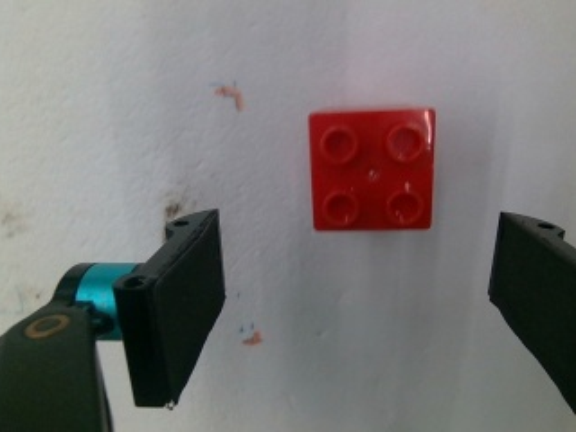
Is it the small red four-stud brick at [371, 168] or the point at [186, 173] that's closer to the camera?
The small red four-stud brick at [371, 168]
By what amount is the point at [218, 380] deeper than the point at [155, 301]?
10.7 cm
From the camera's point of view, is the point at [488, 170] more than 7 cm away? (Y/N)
Y
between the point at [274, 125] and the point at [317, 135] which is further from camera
The point at [274, 125]
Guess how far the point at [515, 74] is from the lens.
12.2 cm
